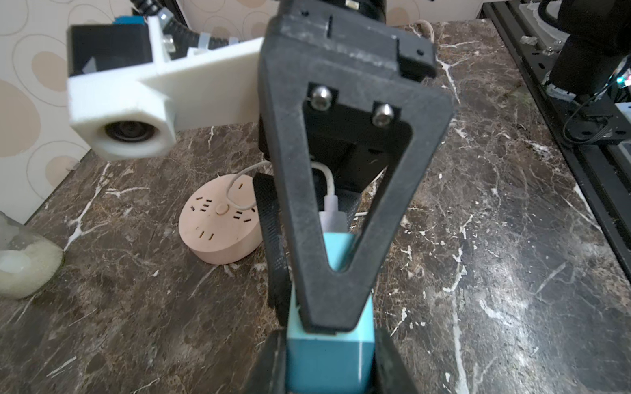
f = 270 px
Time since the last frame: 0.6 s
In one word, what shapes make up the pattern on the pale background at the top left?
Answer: Circles
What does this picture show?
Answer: A black robotic gripper holds a light blue block-like object with a white cable behind it, over a dark marbled surface with a round pink object nearby.
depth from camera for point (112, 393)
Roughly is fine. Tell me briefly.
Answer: Approximately 26 centimeters.
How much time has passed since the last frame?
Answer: 0.6 seconds have passed since the last frame.
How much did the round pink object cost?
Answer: Can't tell from the photo.
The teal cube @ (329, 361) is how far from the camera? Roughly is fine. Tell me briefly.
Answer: 8 centimeters from the camera.
